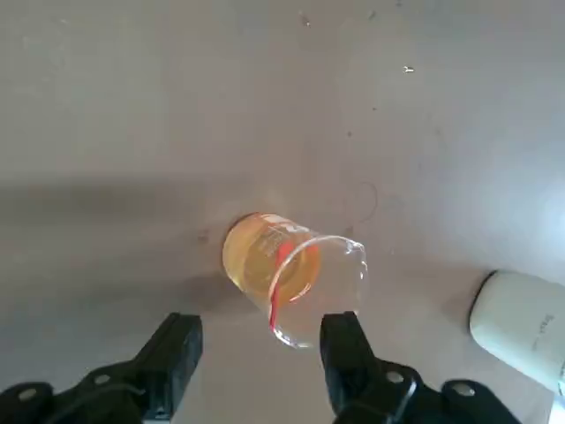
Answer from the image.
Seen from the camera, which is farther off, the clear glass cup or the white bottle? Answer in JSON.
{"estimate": "white bottle"}

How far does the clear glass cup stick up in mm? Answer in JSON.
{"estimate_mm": 95}

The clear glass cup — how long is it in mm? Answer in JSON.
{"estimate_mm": 110}

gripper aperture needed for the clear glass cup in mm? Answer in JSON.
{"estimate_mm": 71}

